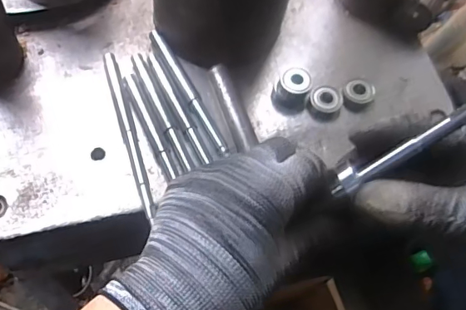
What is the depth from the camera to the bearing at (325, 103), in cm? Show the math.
Edge pixels: (307, 103), (342, 103)
Real size across the view ≈ 3.4 cm
Size in pixels = 342 - 307 = 35 px
Focal length ≈ 490 px
Depth = focal length × real size / size in pixels = 490 × 3.4 / 35 = 47.6 cm
